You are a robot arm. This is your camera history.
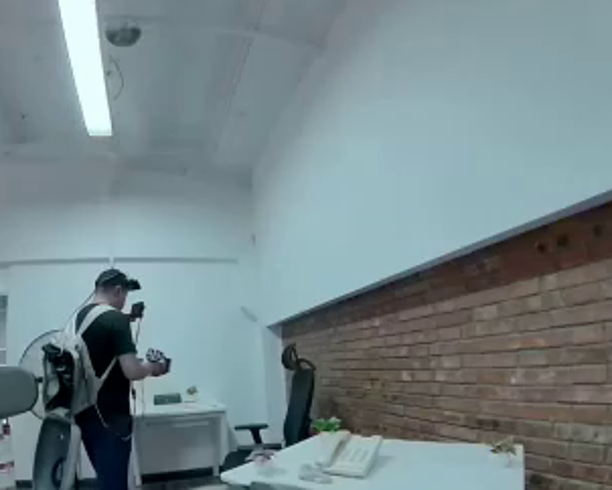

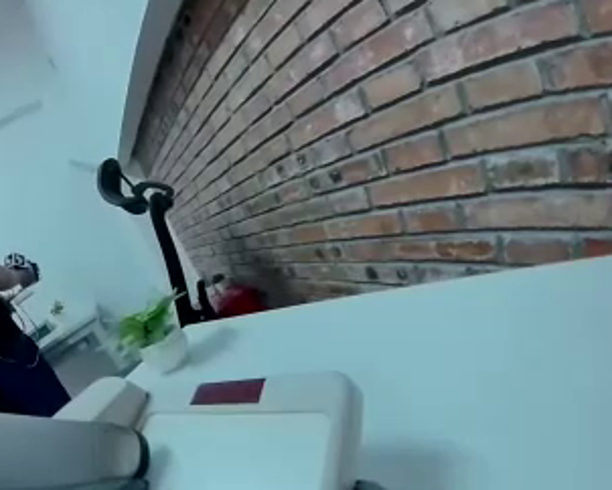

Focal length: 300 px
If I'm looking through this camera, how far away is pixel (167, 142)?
around 1.30 meters
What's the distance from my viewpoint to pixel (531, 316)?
around 0.19 meters
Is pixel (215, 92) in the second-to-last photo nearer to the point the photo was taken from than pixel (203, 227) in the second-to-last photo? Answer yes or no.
yes
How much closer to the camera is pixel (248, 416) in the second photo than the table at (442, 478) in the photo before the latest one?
0.52 meters
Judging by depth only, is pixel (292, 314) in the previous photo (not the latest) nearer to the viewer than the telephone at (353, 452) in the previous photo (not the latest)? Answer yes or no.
no
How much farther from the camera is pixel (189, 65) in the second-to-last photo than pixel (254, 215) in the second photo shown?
1.11 meters
